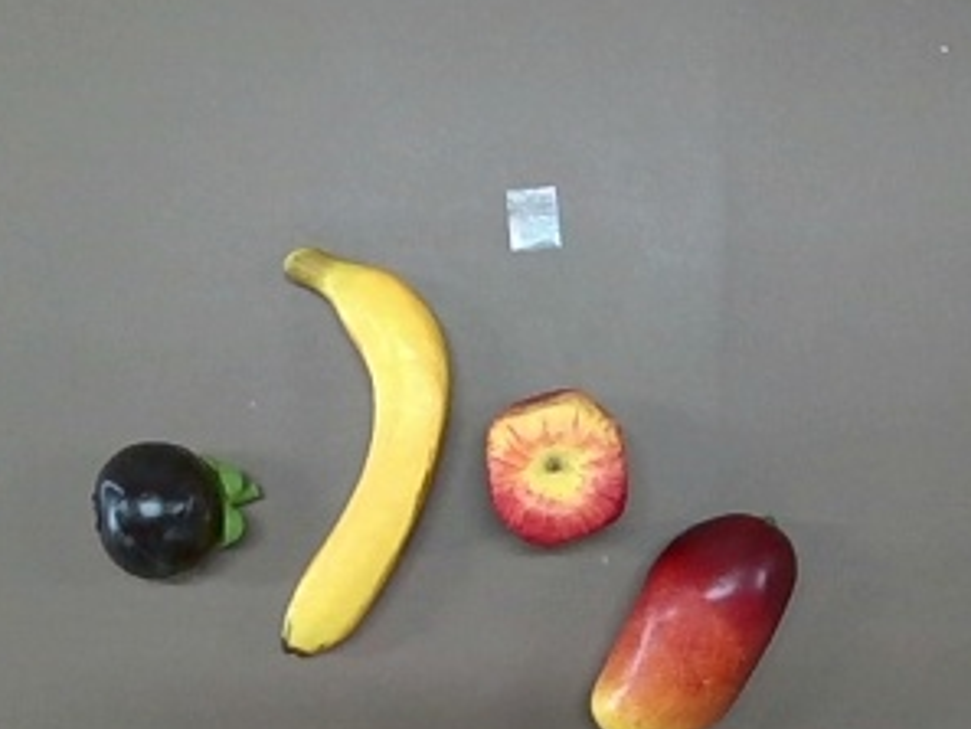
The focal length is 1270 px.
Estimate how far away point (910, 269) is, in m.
0.613
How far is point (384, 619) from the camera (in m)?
0.613
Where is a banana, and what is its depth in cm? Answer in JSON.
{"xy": [380, 308], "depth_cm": 58.7}
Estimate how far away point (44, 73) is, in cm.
60.7
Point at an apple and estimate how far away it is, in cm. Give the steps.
Location: (554, 446)
Edge pixels: (557, 390), (557, 544)
Span in the image = 544 - 390 = 154 px
True span ≈ 6.8 cm
Distance = focal length · true span / span in the image = 1270 · 6.8 / 154 = 56.1 cm
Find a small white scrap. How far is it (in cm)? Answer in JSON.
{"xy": [534, 207], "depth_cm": 61.2}
